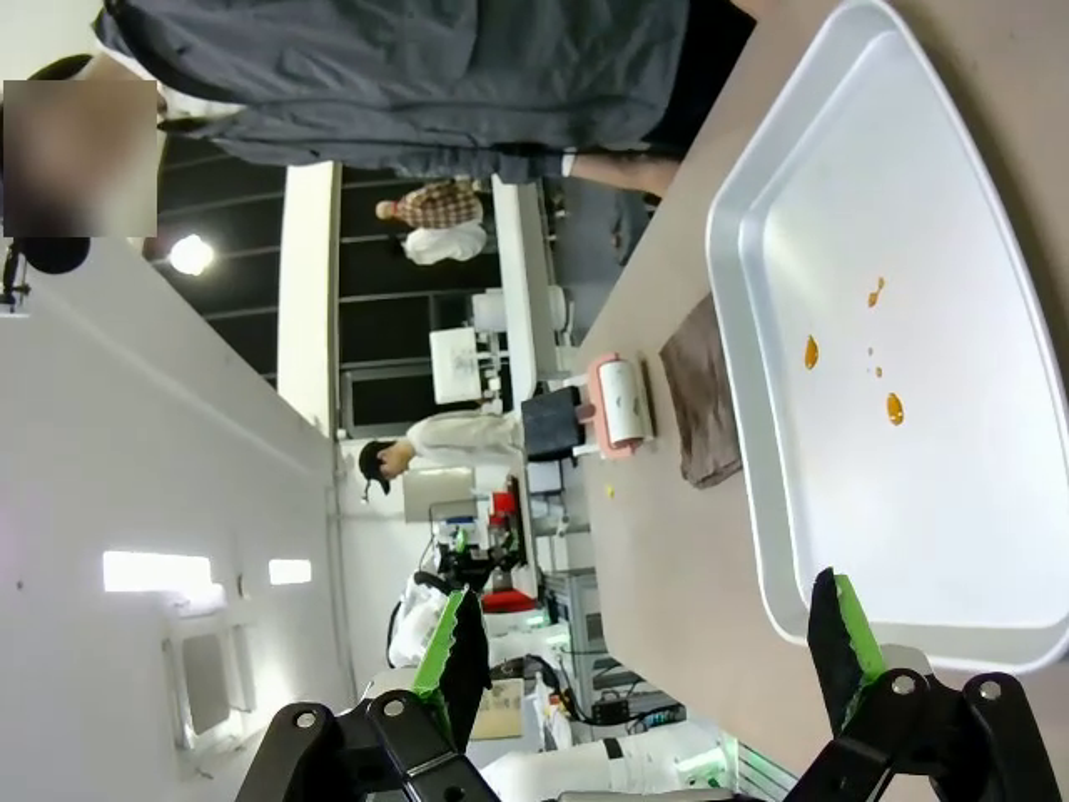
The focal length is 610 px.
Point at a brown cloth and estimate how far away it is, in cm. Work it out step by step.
Position in the image: (692, 358)
Endpoints: (685, 319), (716, 484)
Size in the image = sqrt((716 - 685)**2 + (484 - 319)**2) = 168 px
Real size ~ 16.9 cm
Distance from the camera = focal length * real size / size in the image = 610 * 16.9 / 168 = 61.4 cm
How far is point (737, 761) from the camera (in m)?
0.80
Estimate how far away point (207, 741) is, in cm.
253.2
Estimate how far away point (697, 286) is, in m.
0.58
